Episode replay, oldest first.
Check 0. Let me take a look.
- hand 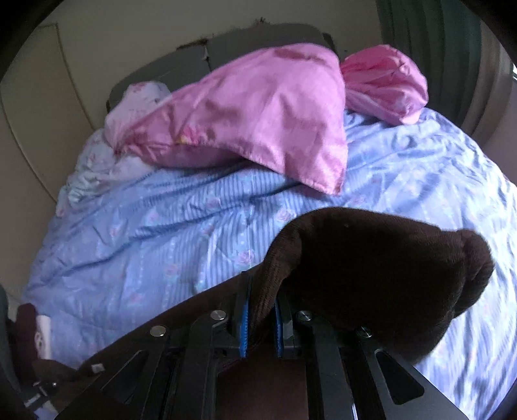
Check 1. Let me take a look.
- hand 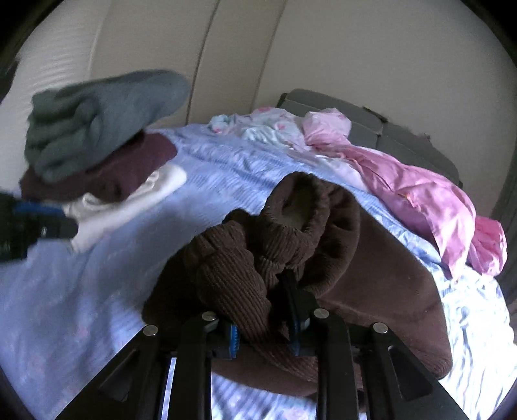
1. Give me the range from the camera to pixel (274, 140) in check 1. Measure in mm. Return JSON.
{"estimate_mm": 697}
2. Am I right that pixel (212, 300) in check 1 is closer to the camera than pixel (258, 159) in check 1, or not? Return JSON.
{"estimate": true}
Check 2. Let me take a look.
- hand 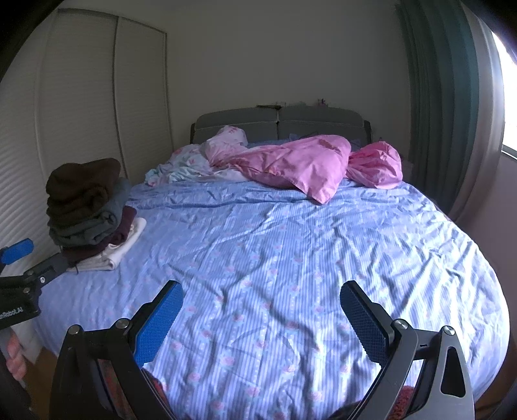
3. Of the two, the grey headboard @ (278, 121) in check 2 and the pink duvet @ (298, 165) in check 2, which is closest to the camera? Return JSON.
{"estimate": "pink duvet"}
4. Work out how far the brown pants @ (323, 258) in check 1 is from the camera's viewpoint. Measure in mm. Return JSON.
{"estimate_mm": 130}
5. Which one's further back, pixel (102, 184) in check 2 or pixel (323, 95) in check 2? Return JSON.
{"estimate": "pixel (323, 95) in check 2"}
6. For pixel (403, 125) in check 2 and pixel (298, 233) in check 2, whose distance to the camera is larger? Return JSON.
{"estimate": "pixel (403, 125) in check 2"}
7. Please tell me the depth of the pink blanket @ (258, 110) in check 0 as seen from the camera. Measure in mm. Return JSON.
{"estimate_mm": 266}
